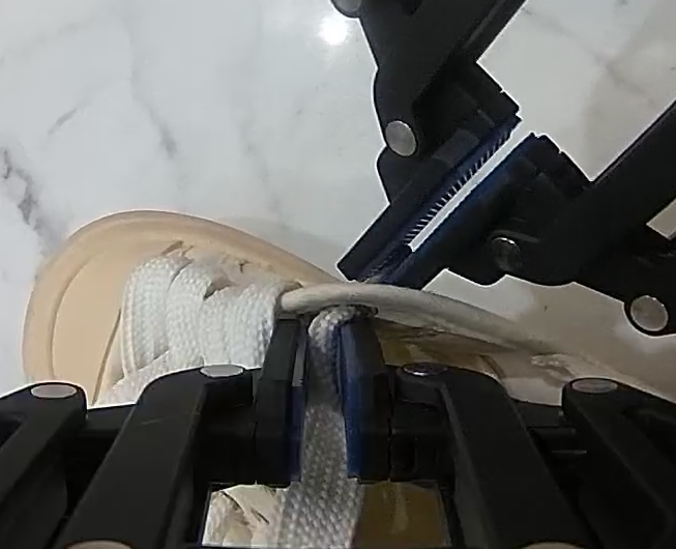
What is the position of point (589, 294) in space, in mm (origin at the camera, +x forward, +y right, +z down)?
(236, 79, 8)

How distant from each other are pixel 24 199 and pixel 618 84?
264 mm

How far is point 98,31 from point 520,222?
0.304 meters

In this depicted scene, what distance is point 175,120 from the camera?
12.79 inches

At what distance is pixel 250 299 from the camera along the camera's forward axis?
17.6 cm

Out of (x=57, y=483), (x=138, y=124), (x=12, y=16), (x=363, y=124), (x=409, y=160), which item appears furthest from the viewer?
(x=12, y=16)

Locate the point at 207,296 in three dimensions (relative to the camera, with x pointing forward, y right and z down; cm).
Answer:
(18.4, -3.1, 0.6)

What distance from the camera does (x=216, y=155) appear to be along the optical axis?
1.015ft

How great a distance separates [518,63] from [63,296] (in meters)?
0.180

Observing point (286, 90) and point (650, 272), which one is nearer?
point (650, 272)

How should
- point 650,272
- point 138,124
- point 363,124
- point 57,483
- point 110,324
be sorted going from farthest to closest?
point 138,124, point 363,124, point 110,324, point 650,272, point 57,483

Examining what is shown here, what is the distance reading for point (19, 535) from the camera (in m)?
0.074

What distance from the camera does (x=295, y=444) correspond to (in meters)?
0.120

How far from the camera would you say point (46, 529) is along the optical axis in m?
0.080

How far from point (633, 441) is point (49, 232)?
29.2 cm

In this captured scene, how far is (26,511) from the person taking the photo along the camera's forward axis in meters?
0.078

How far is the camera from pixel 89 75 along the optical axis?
35.6 cm

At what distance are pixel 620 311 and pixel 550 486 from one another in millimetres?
163

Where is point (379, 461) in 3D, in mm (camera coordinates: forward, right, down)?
(115, 6, 28)

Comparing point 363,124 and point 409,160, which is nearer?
point 409,160

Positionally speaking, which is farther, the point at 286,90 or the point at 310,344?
the point at 286,90

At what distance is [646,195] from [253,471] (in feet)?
0.235

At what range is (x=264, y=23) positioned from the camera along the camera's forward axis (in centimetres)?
32.6
